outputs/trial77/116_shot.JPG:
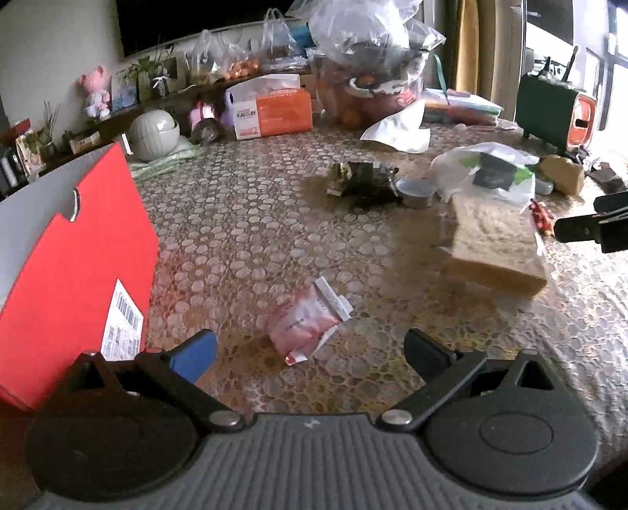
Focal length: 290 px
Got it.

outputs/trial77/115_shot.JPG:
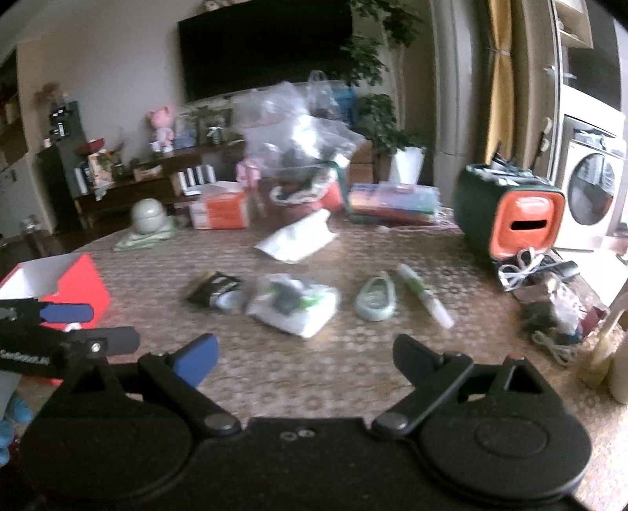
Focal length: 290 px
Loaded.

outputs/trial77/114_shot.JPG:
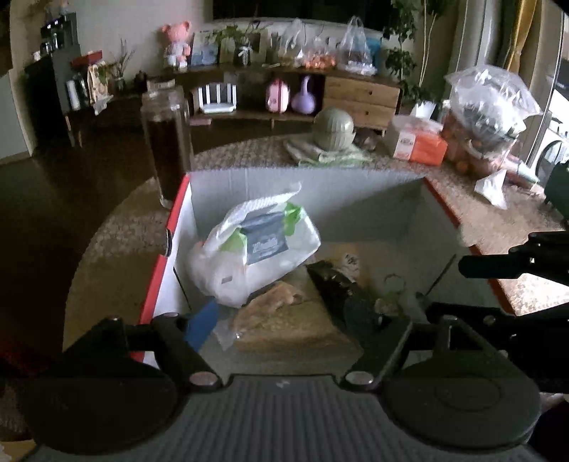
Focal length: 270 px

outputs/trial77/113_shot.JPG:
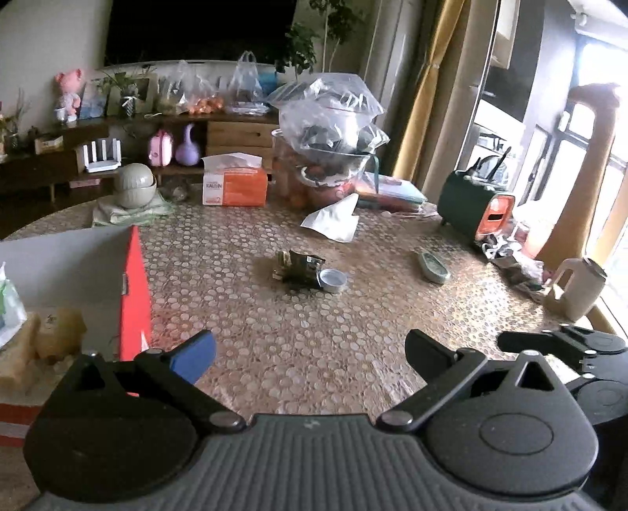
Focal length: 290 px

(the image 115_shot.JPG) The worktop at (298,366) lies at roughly 33 centimetres from the camera.
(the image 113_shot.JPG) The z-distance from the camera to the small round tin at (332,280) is 43 centimetres.
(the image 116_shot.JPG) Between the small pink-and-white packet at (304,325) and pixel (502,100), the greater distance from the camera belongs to pixel (502,100).
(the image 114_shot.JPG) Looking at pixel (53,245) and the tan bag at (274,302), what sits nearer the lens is the tan bag at (274,302).
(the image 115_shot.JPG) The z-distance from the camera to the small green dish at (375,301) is 39 centimetres.
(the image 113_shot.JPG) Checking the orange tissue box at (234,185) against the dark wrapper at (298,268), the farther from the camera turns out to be the orange tissue box.
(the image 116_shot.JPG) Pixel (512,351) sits 15 centimetres from the camera.
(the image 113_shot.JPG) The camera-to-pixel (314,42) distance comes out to 146 centimetres.
